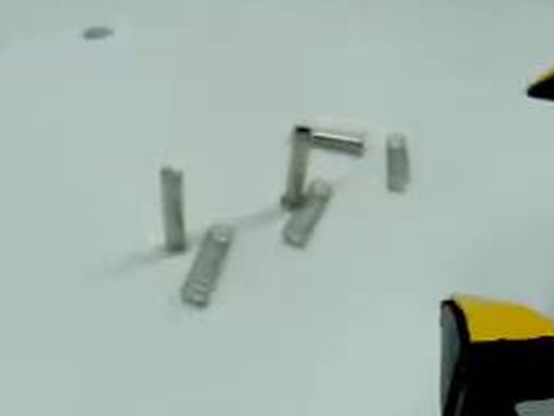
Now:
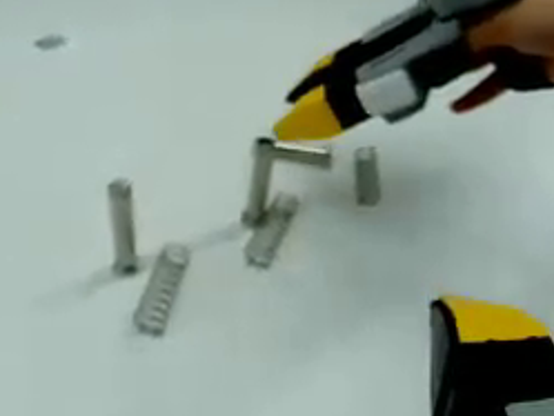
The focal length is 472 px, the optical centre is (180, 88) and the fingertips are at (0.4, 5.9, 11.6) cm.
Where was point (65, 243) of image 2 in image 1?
[116, 225]
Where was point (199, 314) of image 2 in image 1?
[241, 293]
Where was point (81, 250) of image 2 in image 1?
[128, 231]
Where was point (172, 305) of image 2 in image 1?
[216, 283]
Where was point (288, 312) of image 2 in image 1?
[323, 292]
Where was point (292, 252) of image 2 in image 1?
[327, 234]
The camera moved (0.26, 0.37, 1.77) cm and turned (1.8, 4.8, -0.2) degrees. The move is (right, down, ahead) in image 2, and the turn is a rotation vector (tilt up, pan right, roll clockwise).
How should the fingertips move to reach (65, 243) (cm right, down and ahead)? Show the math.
In image 1: (116, 225)
Lens distortion: too large to triangulate
Depth ≈ 26.1 cm
Right of the camera ≈ -6.8 cm
Down from the camera ≈ 9.1 cm
From the fingertips = (right, down, depth) - fingertips = (-6.8, 9.1, 26.1) - (0.4, 5.9, 11.6) = (-7.2, 3.2, 14.5) cm
Would closing now pinch that exact spot? no
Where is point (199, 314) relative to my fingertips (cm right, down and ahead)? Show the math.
In image 1: (241, 293)
Lens distortion: too large to triangulate
Depth ≈ 21.8 cm
Right of the camera ≈ 0.9 cm
Down from the camera ≈ 11.4 cm
From the fingertips = (right, down, depth) - fingertips = (0.9, 11.4, 21.8) - (0.4, 5.9, 11.6) = (0.5, 5.5, 10.2) cm
Would closing now pinch that exact spot? no
